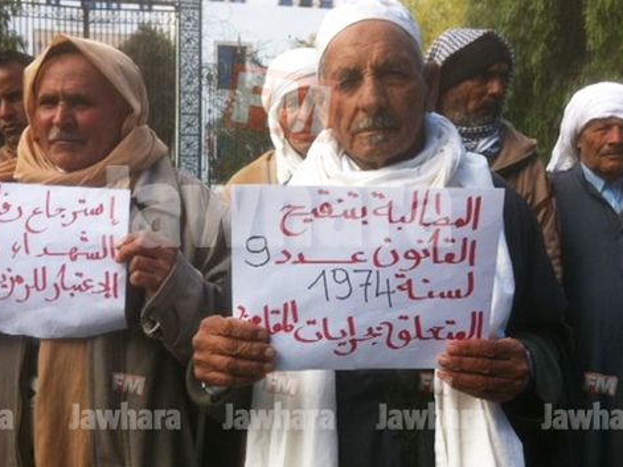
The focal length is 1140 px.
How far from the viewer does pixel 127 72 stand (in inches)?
104

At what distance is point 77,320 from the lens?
258cm

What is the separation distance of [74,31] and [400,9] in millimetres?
789

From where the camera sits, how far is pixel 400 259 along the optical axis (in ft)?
8.00

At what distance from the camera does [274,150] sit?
2.71 meters

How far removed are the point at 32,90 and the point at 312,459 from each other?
3.48ft

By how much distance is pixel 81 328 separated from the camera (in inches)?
102

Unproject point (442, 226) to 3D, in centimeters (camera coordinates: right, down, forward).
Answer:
(28, -1, 242)

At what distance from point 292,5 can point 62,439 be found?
1190 millimetres

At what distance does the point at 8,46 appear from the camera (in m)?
2.74

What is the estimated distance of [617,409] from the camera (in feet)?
9.83

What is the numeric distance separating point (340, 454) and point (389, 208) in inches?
21.5

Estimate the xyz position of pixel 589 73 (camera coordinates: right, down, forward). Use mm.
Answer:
(745, -430, 3073)

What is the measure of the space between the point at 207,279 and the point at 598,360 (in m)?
1.08

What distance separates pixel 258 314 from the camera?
2382mm

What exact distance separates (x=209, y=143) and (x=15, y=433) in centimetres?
82

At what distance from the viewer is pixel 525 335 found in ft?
8.30

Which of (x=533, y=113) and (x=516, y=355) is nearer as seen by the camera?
(x=516, y=355)

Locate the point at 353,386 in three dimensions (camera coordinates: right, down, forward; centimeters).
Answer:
(9, 34, 249)

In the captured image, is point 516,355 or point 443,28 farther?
point 443,28
